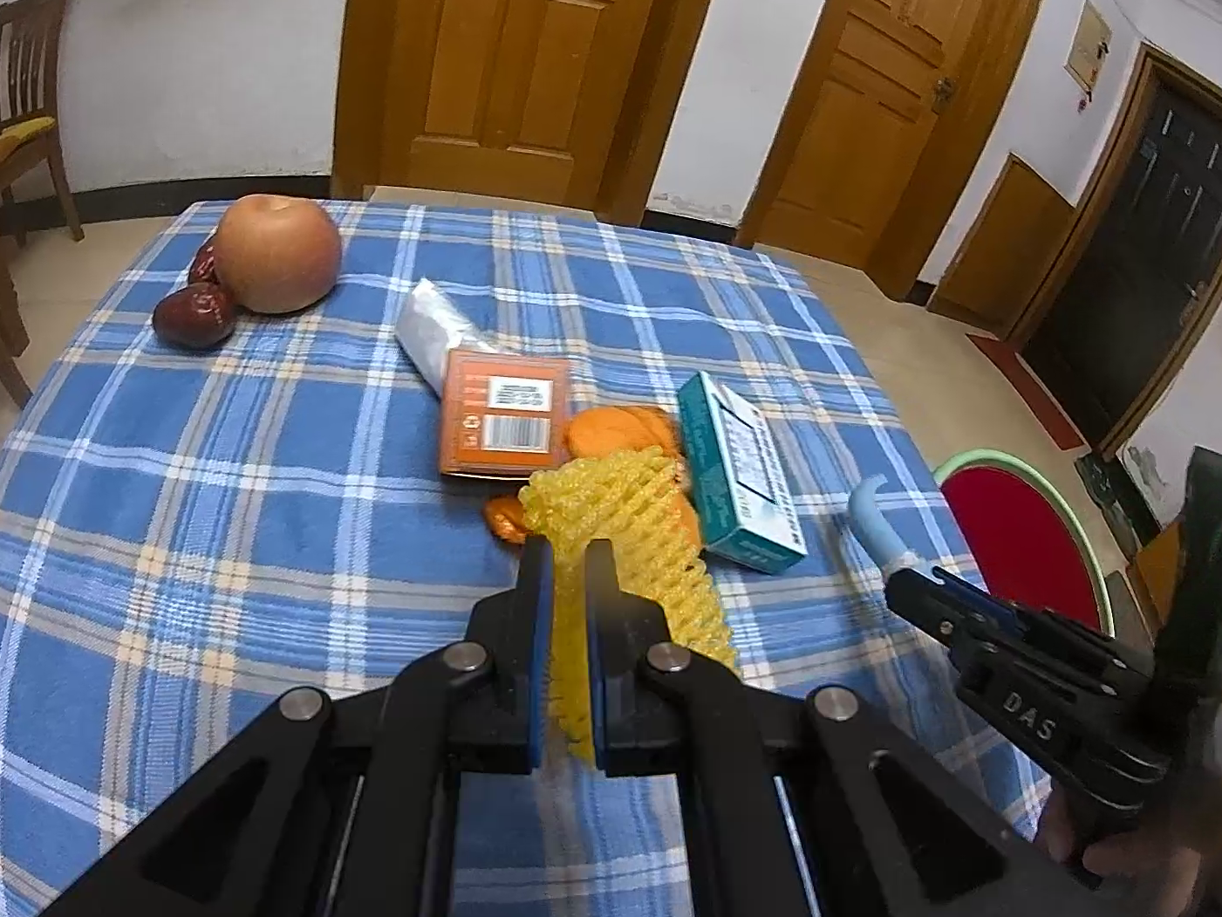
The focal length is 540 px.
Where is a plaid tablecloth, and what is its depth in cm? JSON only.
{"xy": [233, 502], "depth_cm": 18.2}
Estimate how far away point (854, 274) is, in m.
2.09
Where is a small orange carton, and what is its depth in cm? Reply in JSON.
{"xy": [503, 414], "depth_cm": 18.2}
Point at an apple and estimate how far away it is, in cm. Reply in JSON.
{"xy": [281, 266], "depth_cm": 23.6}
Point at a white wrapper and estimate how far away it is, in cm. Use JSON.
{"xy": [433, 327], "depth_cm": 24.1}
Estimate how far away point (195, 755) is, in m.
0.11
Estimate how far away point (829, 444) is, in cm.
28.8
